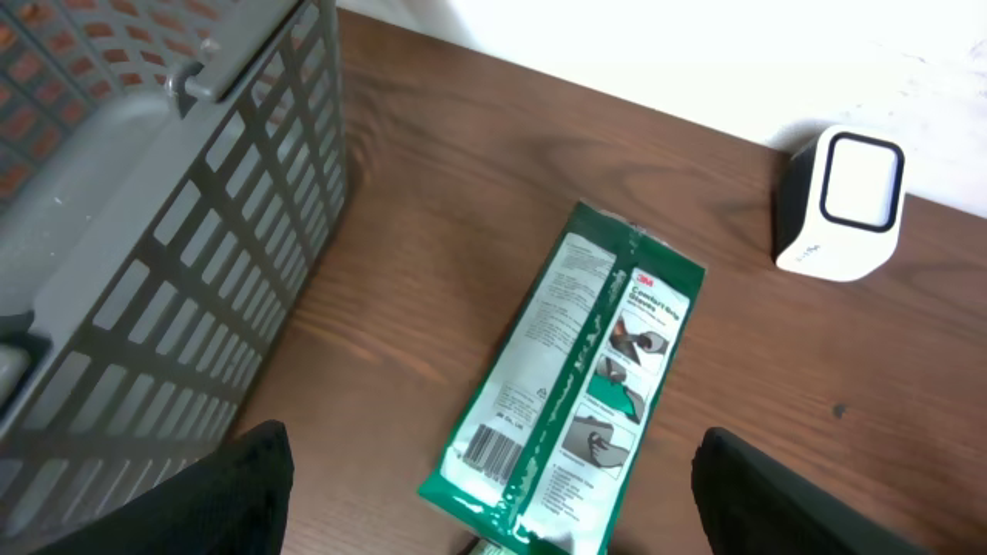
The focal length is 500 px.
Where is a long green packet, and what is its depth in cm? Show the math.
Pixel: (571, 384)
Edges: (501, 349), (645, 429)
Apparent size = sqrt((645 - 501)^2 + (429 - 349)^2) = 165 px
Real size ≈ 13.2 cm
Depth = focal length * real size / apparent size = 500 * 13.2 / 165 = 40.0 cm
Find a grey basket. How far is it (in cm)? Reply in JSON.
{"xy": [154, 201], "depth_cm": 15.5}
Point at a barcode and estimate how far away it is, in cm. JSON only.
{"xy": [494, 447], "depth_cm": 36.5}
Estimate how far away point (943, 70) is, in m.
0.420
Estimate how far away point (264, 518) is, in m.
0.085
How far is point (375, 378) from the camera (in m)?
0.406
